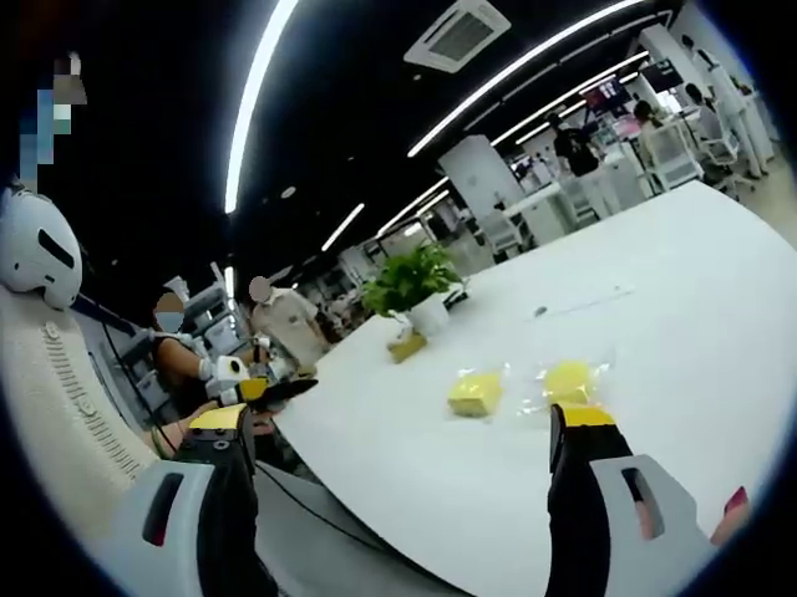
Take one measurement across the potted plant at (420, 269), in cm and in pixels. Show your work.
Physical size ≈ 27.8 cm
Edge pixels: (401, 312), (432, 244)
Size in pixels = sqrt((432 - 401)^2 + (312 - 244)^2) = 75 px
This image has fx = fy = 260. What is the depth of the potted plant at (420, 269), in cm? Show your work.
Distance from the camera = focal length * physical size / size in pixels = 260 * 27.8 / 75 = 96.4 cm
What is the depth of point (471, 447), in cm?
36.2
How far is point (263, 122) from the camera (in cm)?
199.2
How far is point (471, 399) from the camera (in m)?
0.427
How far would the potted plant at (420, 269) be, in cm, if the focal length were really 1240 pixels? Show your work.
Distance from the camera = focal length * physical size / size in pixels = 1240 * 27.8 / 75 = 459.6 cm
